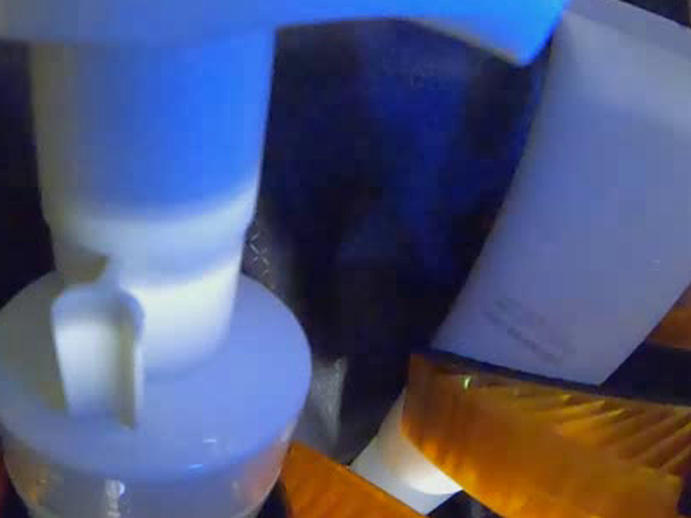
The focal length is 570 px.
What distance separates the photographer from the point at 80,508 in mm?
76

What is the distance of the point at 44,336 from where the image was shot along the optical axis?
0.241 ft

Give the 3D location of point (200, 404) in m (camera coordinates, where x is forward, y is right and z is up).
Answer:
(0.076, -0.019, -0.024)

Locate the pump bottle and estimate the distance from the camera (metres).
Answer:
[148,279], 0.061 metres

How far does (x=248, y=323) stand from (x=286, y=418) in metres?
0.02

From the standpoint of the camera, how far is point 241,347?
0.08m

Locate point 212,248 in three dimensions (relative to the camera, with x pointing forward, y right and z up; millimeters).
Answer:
(63, -15, 1)

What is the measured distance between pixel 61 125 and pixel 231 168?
1.8 centimetres

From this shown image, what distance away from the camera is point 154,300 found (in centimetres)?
6.3

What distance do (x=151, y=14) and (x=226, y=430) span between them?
63 millimetres

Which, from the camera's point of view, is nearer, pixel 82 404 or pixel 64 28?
pixel 64 28

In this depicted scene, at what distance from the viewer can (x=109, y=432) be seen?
7.0 centimetres

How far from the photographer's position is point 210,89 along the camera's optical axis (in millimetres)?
49

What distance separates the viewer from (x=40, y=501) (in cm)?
7.8

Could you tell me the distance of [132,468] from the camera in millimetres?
70
